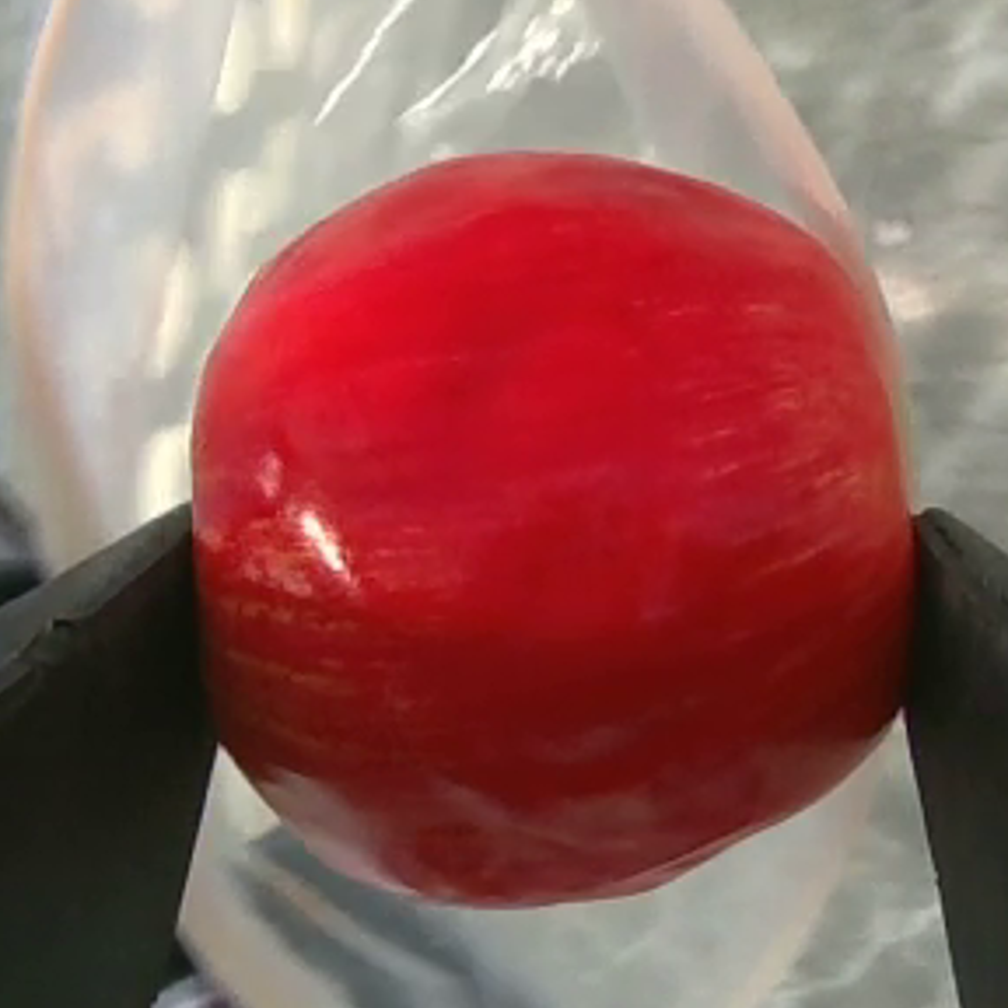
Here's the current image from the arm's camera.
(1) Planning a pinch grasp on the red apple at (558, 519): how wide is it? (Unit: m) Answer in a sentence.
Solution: The span of the red apple at (558, 519) from edge to edge is 0.065m.
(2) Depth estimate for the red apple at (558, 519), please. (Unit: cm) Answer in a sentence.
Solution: From where the picture was taken, the red apple at (558, 519) is about 11.3cm away.
